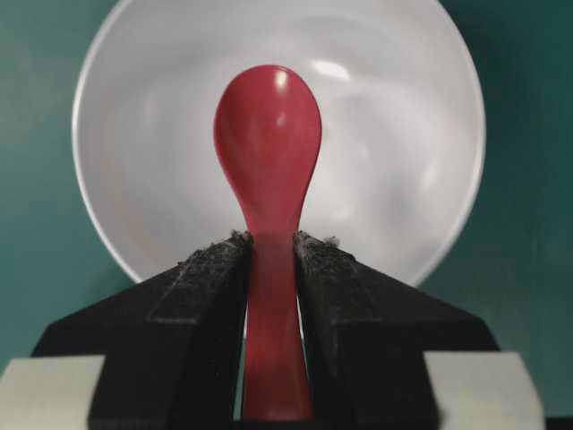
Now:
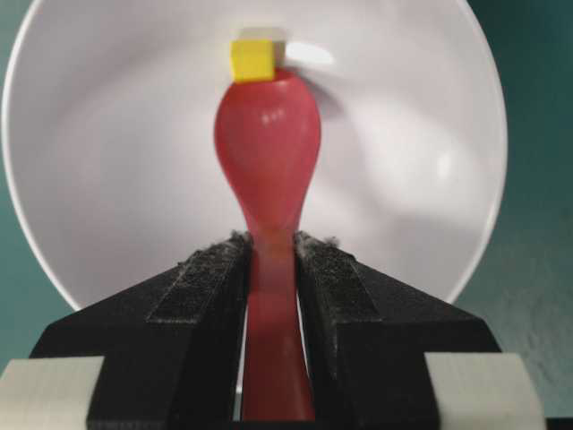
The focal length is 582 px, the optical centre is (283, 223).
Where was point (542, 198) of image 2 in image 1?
[503, 208]
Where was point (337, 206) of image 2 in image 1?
[335, 199]
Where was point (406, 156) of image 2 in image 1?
[396, 158]
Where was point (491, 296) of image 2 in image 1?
[458, 290]
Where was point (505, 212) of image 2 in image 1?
[473, 218]
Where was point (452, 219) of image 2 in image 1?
[432, 204]
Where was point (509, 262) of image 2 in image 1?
[475, 261]
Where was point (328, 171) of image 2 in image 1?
[329, 170]
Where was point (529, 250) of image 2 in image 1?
[492, 252]
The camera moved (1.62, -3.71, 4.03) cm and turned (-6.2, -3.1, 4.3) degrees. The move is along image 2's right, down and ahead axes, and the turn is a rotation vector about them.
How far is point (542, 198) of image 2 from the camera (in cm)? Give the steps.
In image 1: (503, 208)
Lens distortion: small
With the camera's turn undone = (503, 208) rotated by (6.2, 3.1, -4.3) degrees = (538, 125)
Disparity in y = 125 - 198 = -73 px
Pixels from centre = 125 - 223 = -98 px
Depth = (focal length · move down - pixels from centre · move ahead) / disparity = (582 · (-3.71) - (-98) · 4.03) / (-73) = (-2159.22 - (-394.94)) / (-73) = -1764.28 / (-73) = 24.2 cm
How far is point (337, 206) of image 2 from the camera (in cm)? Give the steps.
In image 1: (335, 199)
Lens distortion: small
With the camera's turn undone = (335, 199) rotated by (6.2, 3.1, -4.3) degrees = (363, 130)
Disparity in y = 130 - 206 = -76 px
Pixels from centre = 130 - 223 = -93 px
Depth = (focal length · move down - pixels from centre · move ahead) / disparity = (582 · (-3.71) - (-93) · 4.03) / (-76) = (-2159.22 - (-374.79)) / (-76) = -1784.43 / (-76) = 23.5 cm
